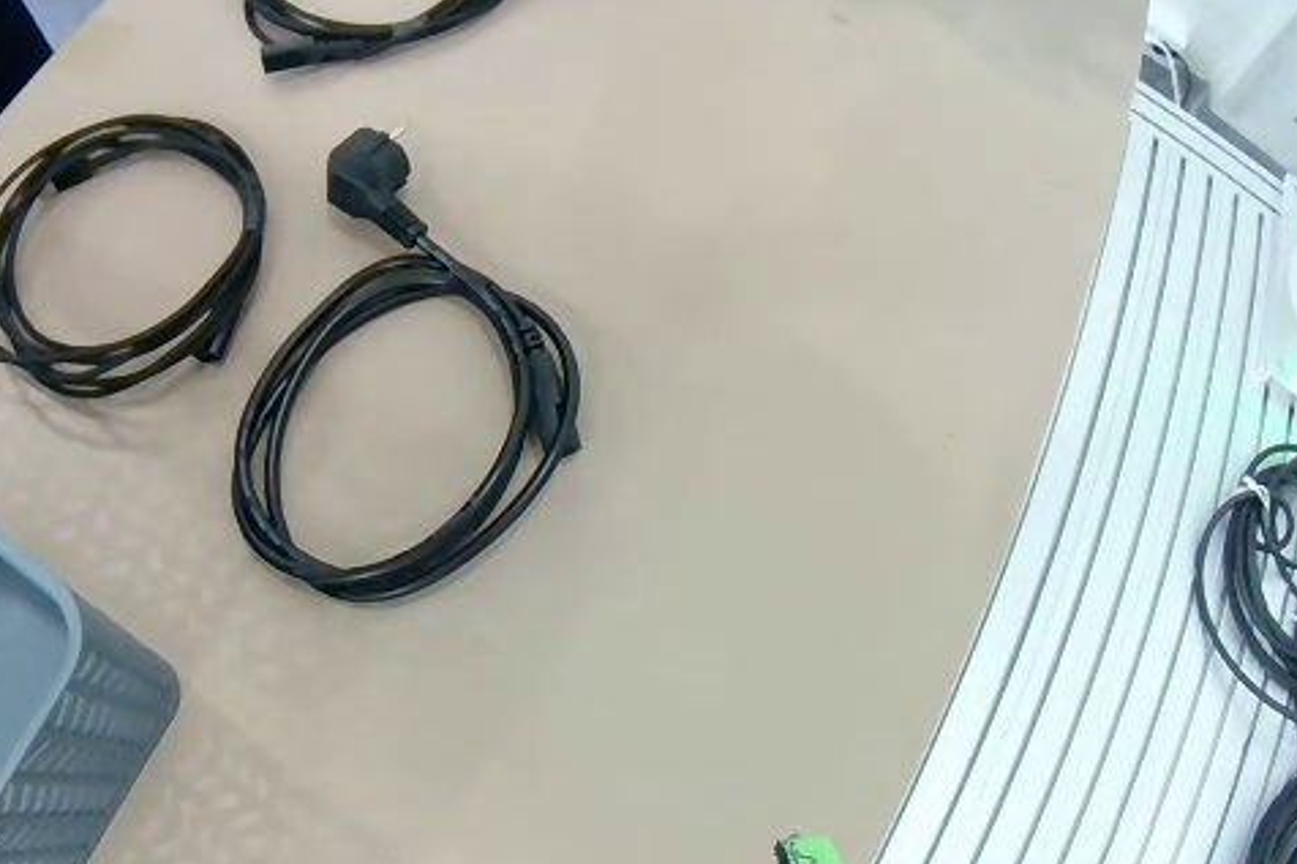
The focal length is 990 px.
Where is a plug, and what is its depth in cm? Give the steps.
Location: (371, 167)
Edge pixels: (331, 202), (405, 183)
Apparent size = √((405 - 331)² + (202 - 183)²) = 76 px
True size ≈ 3.6 cm
Depth = focal length × true size / apparent size = 990 × 3.6 / 76 = 46.9 cm
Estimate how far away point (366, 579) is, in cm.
40.6
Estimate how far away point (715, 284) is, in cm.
45.4
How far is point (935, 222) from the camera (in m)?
0.46
